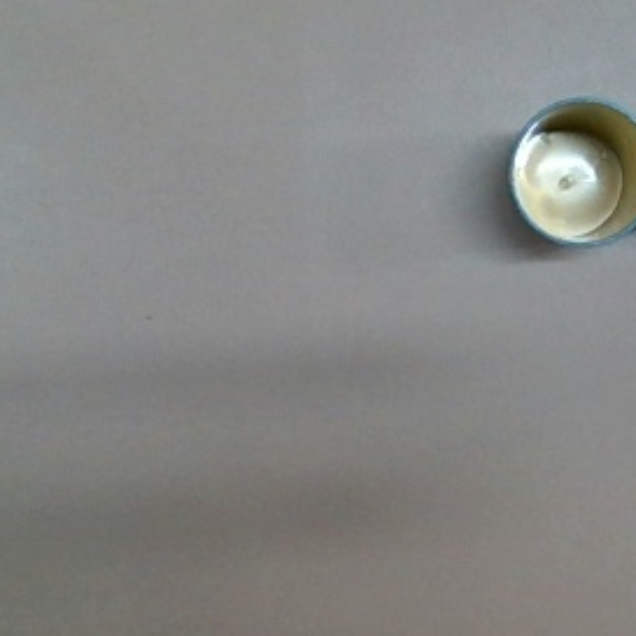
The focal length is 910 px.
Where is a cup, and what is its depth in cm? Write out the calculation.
Pixel: (583, 168)
Endpoints: (571, 97), (615, 238)
Apparent size = √((615 - 571)² + (238 - 97)²) = 148 px
Actual size ≈ 9.1 cm
Distance = focal length · actual size / apparent size = 910 · 9.1 / 148 = 56.0 cm
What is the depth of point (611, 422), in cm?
62.0
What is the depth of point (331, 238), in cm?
60.8
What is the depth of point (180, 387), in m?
0.630
